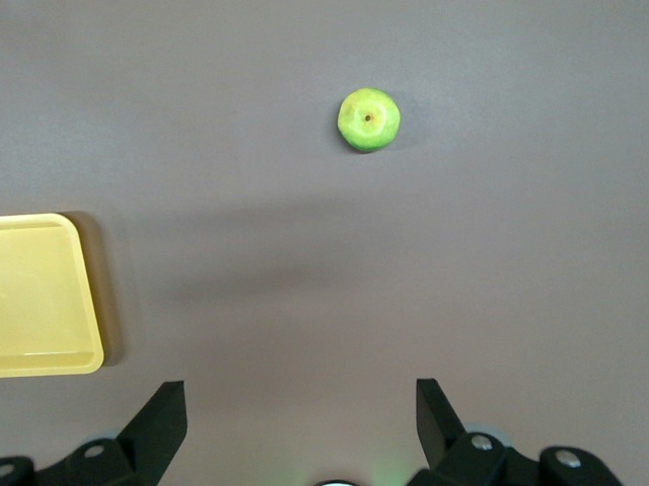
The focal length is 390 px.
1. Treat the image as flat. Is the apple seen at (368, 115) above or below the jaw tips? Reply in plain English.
In the image, the apple seen at (368, 115) is above the jaw tips.
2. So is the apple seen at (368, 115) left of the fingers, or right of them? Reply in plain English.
Easy: right.
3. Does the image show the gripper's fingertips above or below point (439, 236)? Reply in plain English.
The gripper's fingertips appear below point (439, 236) in the image.
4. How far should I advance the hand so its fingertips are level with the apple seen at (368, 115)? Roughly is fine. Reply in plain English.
The apple seen at (368, 115): 0.35m.
